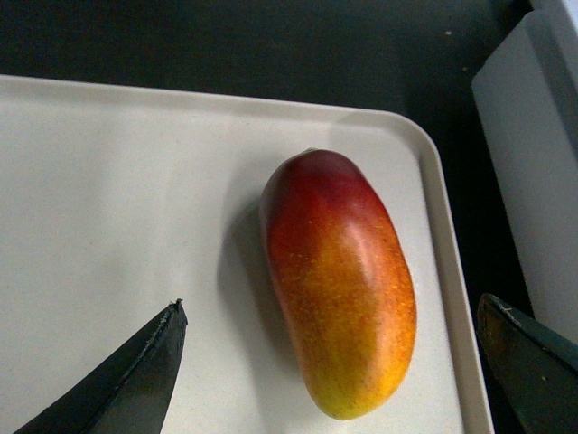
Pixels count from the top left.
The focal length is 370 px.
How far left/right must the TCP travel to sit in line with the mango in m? 0.007 to the right
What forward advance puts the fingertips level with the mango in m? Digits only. 0.029
